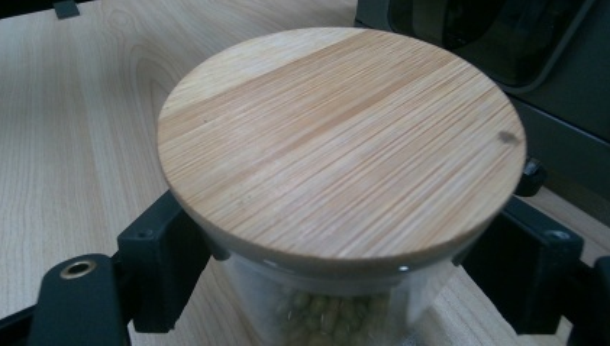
Query: From where this photo was taken, how far away is the spot at (307, 58)? A rough figure will do. Write numbers in words.
Result: Eighty millimetres.
Query: In this picture, how far from the camera is the spot at (215, 106)? A rough figure will do. Write numbers in words.
Result: Sixty-eight millimetres.
Query: Where along the depth axis is the spot at (142, 89), counting from the camera? A rough figure will do. Write numbers in words.
Result: Two hundred sixty-three millimetres.
Query: Depth reading at the spot at (452, 320)? A rough figure will do. Write numbers in words.
Result: One hundred twenty-five millimetres.
Query: dist the spot at (307, 58) to the spot at (142, 89)? A rough figure will do. Write numbers in words.
Result: Two hundred thirty-three millimetres.
Query: Compute the norm of the vector from the spot at (354, 159) to the spot at (452, 320). A rough figure will do. Write numbers in words.
Result: One hundred four millimetres.
Query: Please compute the straight-line distance between the spot at (436, 274) and the spot at (529, 284). A rough figure will do. Write numbers in words.
Result: Twenty-six millimetres.
